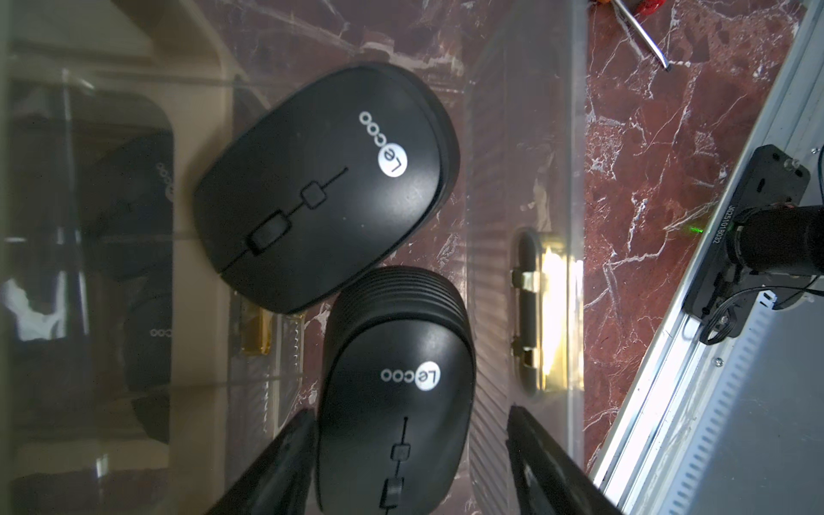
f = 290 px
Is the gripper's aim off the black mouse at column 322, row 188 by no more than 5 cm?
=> no
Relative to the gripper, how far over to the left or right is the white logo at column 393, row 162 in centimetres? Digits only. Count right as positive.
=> -0.6
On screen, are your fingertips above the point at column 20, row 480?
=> yes
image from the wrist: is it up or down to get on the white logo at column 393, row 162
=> up
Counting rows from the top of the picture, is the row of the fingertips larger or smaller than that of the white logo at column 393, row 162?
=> larger
